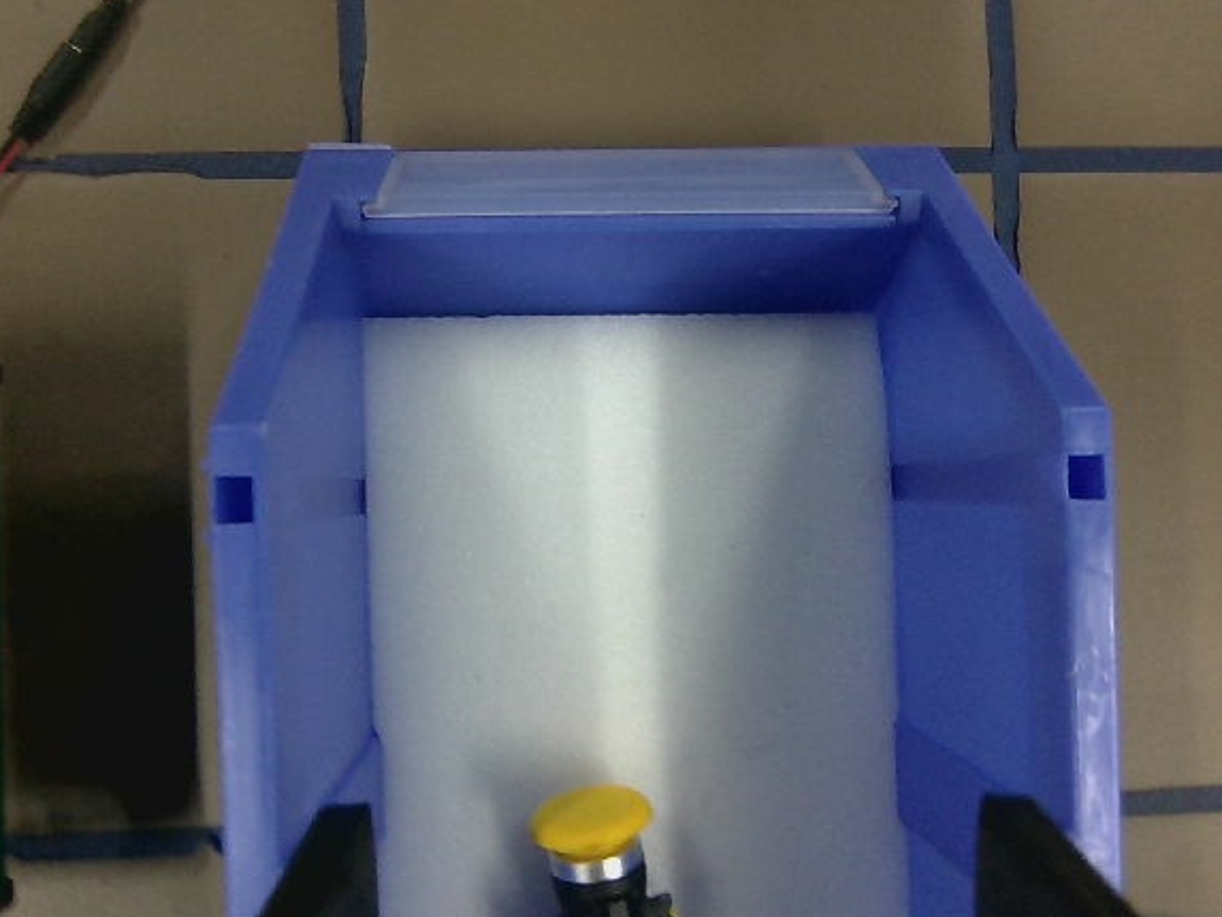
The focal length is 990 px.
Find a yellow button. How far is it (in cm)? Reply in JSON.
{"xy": [589, 824], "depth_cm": 30.4}
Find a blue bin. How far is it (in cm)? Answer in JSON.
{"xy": [802, 231], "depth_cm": 29.8}
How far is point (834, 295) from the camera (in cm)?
32.7
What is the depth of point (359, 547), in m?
0.313
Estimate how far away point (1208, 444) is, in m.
0.366
